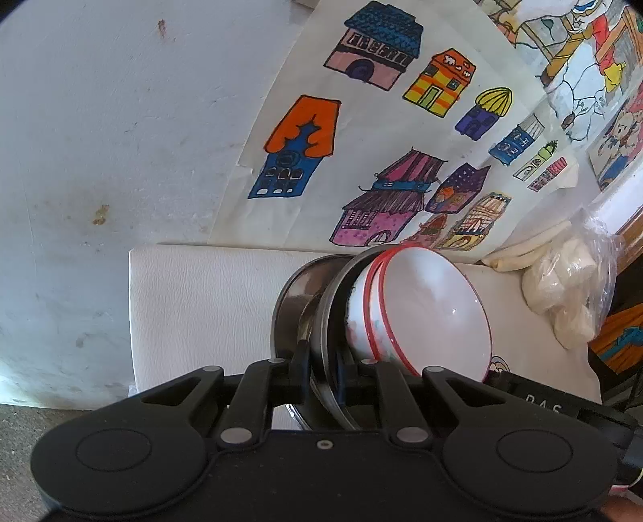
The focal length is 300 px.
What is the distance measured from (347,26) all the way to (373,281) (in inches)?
5.04

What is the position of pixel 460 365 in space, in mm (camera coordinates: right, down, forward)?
(74, 48, 149)

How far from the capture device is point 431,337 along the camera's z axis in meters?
0.158

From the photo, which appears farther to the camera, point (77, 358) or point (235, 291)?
point (77, 358)

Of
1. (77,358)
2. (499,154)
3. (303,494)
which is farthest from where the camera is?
(77,358)

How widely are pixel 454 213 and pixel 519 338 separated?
221 millimetres

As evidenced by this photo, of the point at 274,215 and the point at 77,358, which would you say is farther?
the point at 77,358

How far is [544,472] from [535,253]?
48.7 cm

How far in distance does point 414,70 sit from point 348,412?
18.4 centimetres

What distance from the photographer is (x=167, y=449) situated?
49 mm

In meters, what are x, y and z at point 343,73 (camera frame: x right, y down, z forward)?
(0.010, -0.108, 0.132)

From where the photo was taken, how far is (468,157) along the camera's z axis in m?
0.216

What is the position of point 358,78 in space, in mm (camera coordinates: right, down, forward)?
(18, -108, 137)

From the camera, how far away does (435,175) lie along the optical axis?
227 millimetres

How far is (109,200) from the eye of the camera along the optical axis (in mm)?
148

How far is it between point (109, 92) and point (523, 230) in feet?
1.626

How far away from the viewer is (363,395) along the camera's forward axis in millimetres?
99

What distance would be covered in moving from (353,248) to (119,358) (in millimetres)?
338

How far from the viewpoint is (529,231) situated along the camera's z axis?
39.0 centimetres

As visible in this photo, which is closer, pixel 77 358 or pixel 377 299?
pixel 377 299

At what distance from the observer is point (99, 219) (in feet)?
0.508

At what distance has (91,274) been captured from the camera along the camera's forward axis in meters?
0.191

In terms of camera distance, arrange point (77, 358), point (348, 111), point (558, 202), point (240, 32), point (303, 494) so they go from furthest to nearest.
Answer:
point (558, 202)
point (77, 358)
point (348, 111)
point (240, 32)
point (303, 494)
